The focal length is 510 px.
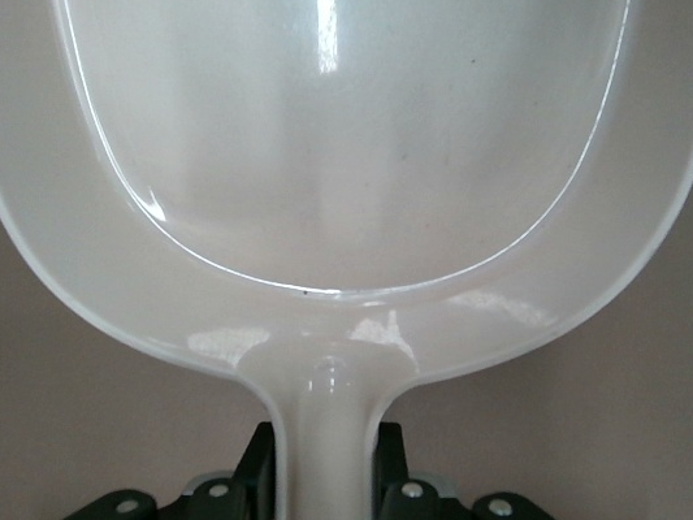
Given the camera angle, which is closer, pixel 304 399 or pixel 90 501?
pixel 304 399

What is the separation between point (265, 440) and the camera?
146 mm

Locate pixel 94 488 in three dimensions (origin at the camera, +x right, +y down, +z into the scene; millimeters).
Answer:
(-134, 122, 264)

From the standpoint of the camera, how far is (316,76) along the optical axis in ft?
0.556

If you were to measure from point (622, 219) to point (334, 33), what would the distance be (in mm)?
108

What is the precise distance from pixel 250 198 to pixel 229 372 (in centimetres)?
6.5

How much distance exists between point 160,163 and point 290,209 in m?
0.047

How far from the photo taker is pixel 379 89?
6.69 inches

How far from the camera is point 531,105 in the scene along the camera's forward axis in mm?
170

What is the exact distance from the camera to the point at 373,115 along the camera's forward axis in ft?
0.564

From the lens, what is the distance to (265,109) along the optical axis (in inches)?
6.77

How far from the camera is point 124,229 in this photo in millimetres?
166

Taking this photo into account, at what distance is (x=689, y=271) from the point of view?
235mm

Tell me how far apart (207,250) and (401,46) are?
0.312 feet

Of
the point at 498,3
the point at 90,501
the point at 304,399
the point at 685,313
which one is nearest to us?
the point at 304,399

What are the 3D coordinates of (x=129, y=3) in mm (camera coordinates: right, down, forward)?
(-69, -82, 164)

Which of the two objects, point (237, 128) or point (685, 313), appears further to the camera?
point (685, 313)

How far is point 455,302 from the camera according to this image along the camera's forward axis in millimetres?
166

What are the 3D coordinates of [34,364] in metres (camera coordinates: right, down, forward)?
(-0.154, 0.052, 0.249)

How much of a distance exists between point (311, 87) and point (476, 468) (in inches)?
8.10

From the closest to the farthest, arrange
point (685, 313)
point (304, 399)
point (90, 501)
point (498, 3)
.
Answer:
point (304, 399)
point (498, 3)
point (685, 313)
point (90, 501)

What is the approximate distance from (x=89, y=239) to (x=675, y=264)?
0.247 m
